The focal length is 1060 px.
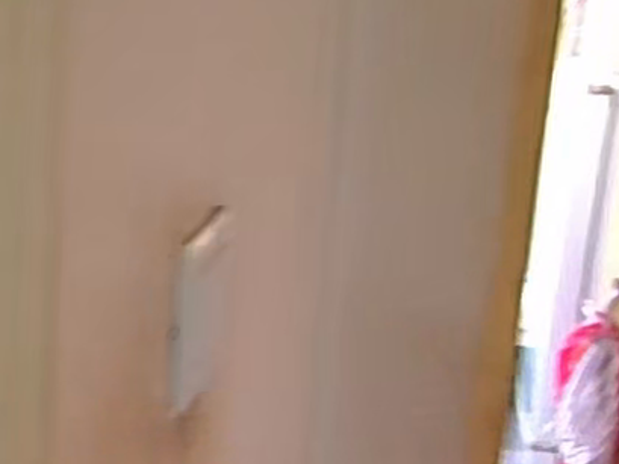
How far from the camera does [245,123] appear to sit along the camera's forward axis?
1.276m

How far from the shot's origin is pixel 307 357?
4.182ft

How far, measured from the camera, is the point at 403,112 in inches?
48.41

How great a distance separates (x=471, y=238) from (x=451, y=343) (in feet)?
0.441

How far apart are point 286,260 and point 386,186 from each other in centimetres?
14.6

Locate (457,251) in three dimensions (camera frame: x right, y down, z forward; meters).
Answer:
(0.175, 0.023, 1.271)

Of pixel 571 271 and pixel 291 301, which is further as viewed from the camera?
pixel 571 271

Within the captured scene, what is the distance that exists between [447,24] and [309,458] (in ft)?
1.758

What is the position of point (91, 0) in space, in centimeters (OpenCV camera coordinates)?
(-27.5, -29.3, 132.4)

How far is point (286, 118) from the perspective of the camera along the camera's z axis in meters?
1.256

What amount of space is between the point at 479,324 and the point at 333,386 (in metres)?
0.195

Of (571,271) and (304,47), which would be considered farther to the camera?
(571,271)

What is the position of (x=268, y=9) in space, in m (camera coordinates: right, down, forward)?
(-0.048, -0.262, 1.246)

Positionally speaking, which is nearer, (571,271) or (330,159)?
(330,159)

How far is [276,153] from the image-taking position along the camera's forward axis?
1.265 meters

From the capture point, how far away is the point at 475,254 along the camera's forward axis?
1.280 m

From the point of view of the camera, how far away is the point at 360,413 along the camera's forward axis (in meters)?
1.292

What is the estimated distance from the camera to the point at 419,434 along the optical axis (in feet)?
4.317

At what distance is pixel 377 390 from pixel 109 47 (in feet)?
1.775

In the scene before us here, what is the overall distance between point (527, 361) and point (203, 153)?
1278 mm

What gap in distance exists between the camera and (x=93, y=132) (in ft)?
4.434
